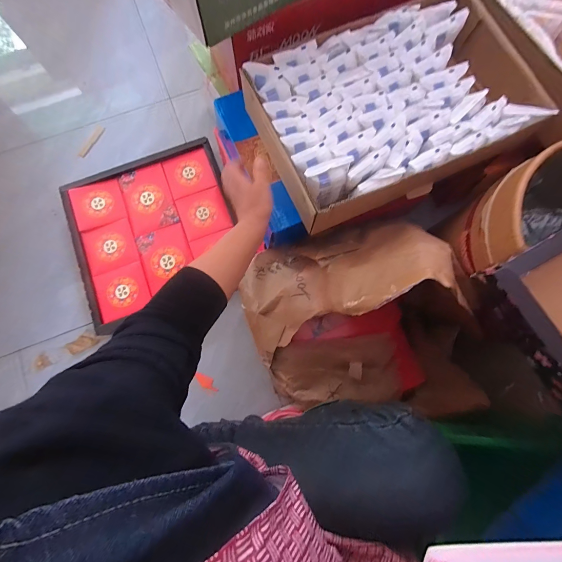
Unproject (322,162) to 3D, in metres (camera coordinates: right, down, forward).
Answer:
(0.067, -0.192, 0.457)

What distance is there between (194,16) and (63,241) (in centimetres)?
68.7

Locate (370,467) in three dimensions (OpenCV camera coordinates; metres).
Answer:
(0.108, 0.223, 0.350)

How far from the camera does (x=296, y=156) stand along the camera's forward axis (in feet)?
1.489

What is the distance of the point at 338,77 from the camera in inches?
19.35

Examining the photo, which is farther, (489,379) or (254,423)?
(489,379)

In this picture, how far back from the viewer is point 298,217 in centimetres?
52.5

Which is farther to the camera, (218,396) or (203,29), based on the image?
(218,396)

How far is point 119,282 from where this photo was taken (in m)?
0.726

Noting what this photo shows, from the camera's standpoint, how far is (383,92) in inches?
19.44

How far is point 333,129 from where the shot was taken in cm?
47.2

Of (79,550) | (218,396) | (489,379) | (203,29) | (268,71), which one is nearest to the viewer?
(79,550)

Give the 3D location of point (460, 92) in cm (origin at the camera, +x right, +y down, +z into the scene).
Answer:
(30.9, -32.7, 49.1)

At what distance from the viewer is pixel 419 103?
489 mm

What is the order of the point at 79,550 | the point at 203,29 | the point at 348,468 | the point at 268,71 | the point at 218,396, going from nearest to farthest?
the point at 79,550, the point at 348,468, the point at 203,29, the point at 268,71, the point at 218,396

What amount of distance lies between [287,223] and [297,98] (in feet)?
0.702

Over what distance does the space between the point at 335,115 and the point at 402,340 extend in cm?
47.0

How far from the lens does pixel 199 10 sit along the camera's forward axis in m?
0.397

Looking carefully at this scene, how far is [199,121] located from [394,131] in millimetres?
654

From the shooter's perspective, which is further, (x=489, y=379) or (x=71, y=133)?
(x=71, y=133)

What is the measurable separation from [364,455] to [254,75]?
60.9cm

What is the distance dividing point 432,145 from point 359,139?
0.388 feet

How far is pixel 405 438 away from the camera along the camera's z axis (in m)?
0.369
